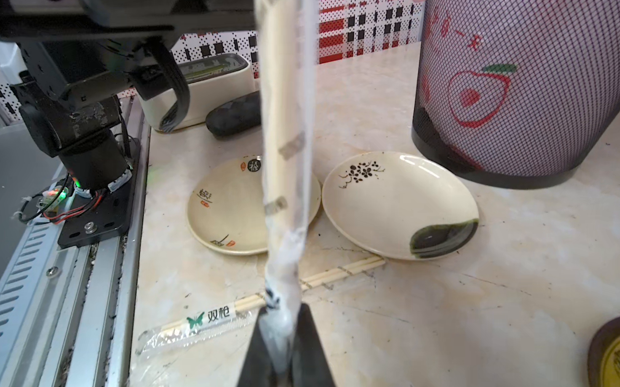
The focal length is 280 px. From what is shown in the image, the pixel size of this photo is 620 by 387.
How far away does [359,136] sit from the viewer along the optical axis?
1.434ft

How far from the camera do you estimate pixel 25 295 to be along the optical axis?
24.8cm

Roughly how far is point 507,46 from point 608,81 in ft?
0.297

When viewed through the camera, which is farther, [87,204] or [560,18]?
[87,204]

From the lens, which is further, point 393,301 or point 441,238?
point 441,238

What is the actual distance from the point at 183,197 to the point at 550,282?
1.223 ft

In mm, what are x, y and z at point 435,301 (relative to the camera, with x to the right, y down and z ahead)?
(100, 81, 251)

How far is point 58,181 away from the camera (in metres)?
0.369

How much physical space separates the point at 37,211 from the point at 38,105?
0.150 m

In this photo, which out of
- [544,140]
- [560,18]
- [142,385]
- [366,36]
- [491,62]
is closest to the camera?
[142,385]

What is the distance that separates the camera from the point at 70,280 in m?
0.260

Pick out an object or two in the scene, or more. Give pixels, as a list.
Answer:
- packaging (285, 165)

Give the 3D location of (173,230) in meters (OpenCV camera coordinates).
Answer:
(-0.155, 0.039, 0.308)

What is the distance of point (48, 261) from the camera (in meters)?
0.273

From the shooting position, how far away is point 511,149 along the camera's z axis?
31.8 cm

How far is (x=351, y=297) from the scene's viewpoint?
0.826 ft

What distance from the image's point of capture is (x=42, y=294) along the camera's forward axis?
9.80 inches

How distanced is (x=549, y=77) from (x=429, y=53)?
11.2 cm
